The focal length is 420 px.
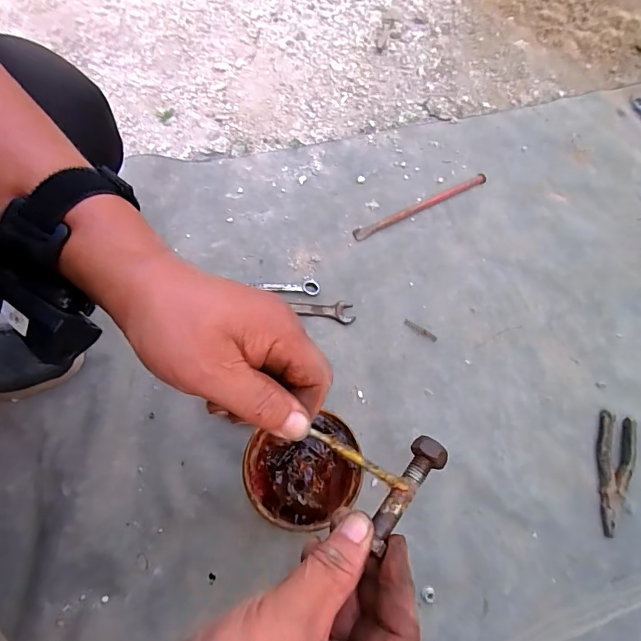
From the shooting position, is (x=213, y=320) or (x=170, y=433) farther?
(x=170, y=433)

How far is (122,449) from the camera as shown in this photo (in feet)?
1.780

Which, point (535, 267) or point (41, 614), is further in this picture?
point (535, 267)

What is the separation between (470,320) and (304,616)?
0.558 m

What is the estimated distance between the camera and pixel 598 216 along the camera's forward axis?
752 millimetres

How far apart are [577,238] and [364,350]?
1.429 feet

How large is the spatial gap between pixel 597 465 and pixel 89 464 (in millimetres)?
666

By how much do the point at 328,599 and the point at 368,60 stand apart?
1.027 metres

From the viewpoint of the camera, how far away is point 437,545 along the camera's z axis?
514mm

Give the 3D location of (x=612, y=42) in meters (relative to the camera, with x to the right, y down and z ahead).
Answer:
(0.667, -0.635, 0.956)

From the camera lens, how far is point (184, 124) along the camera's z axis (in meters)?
0.821

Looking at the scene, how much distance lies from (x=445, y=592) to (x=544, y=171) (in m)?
0.733

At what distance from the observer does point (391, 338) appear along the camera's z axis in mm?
637

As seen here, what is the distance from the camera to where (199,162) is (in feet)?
2.483

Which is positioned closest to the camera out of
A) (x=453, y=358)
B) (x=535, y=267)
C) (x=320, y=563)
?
(x=320, y=563)

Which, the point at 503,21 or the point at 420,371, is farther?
the point at 503,21

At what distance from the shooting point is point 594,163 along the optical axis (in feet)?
2.674

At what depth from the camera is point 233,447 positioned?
55.7cm

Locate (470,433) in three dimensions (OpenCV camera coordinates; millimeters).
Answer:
(207, 156, 578)

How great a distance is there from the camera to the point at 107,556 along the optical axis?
0.491 metres

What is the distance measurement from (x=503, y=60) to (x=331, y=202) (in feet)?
1.854

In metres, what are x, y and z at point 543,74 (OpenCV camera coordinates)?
(0.495, -0.545, 0.927)

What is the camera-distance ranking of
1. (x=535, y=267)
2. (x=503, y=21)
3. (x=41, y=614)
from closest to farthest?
(x=41, y=614) → (x=535, y=267) → (x=503, y=21)
